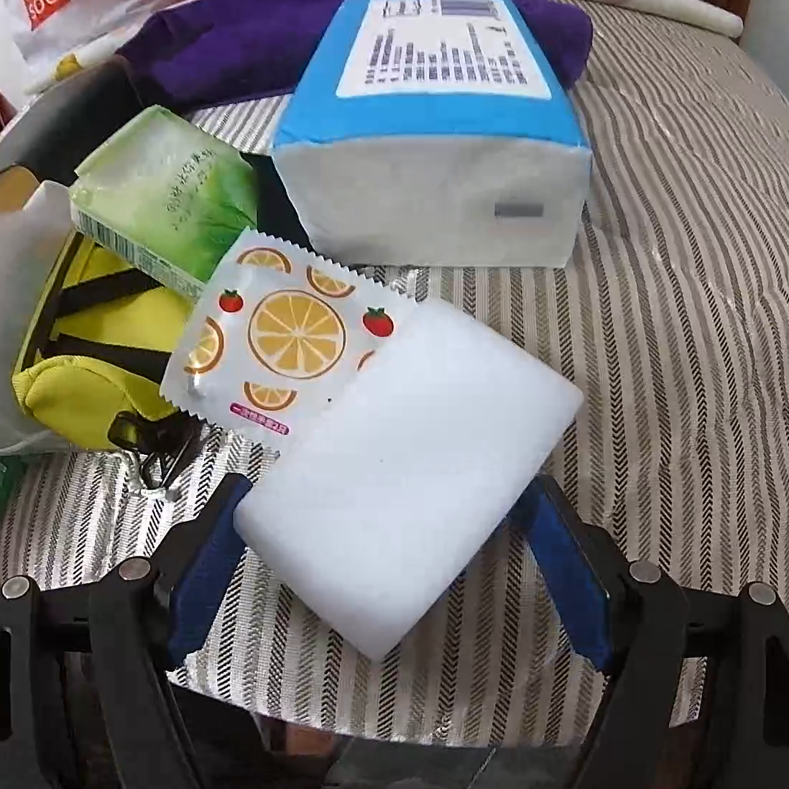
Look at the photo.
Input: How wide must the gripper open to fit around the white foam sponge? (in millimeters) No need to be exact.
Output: 47
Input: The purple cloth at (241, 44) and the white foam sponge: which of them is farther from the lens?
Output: purple cloth
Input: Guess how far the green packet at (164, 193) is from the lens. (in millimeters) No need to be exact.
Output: 124
